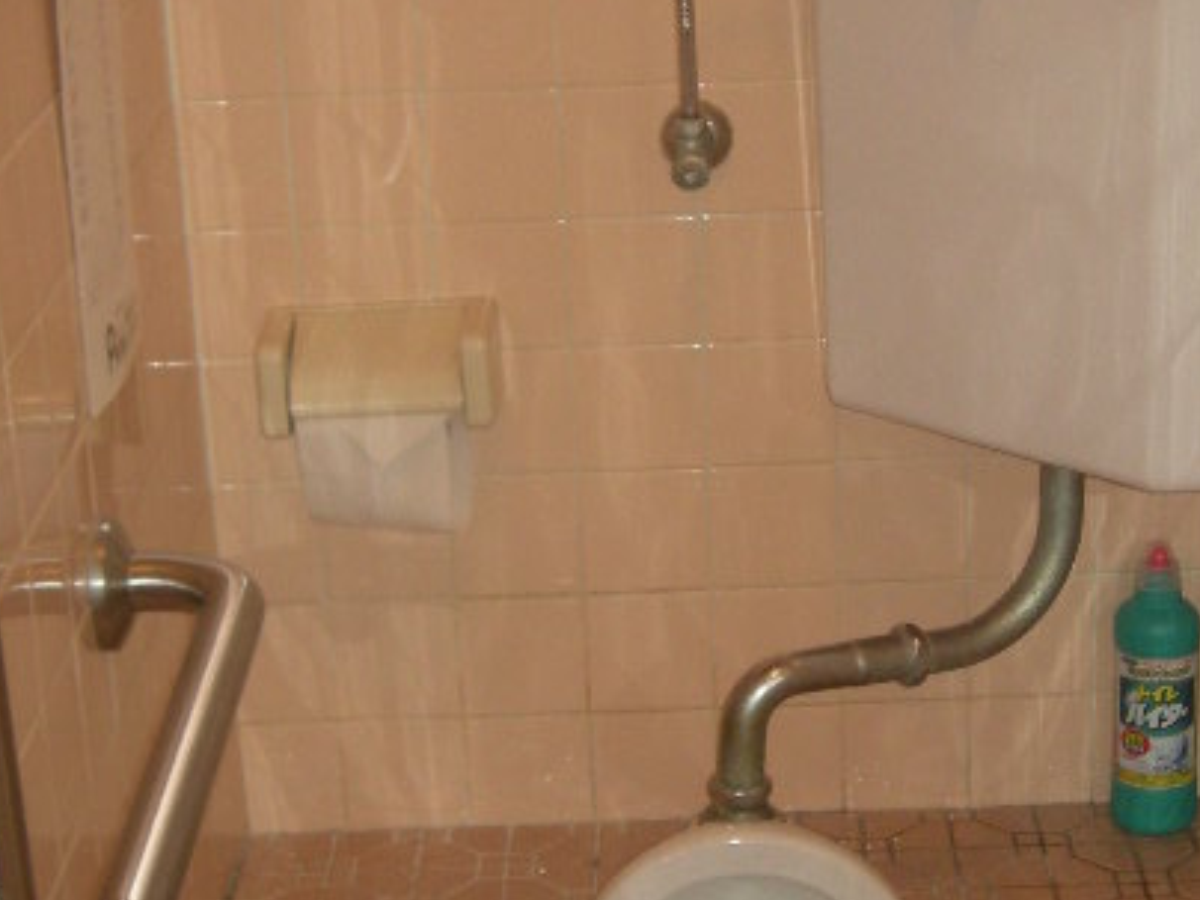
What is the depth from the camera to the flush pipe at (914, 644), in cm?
229.6
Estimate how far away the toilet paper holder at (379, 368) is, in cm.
226.9
